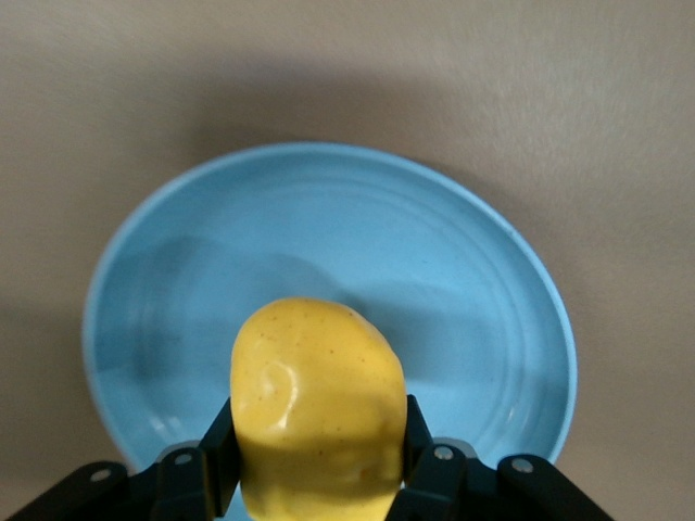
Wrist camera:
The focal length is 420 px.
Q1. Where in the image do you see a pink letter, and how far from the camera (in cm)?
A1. no pink letter in view

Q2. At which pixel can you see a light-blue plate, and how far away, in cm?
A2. (326, 228), 16.9 cm

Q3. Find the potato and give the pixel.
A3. (315, 391)

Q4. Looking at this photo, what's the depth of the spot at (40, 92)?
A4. approx. 16.6 cm

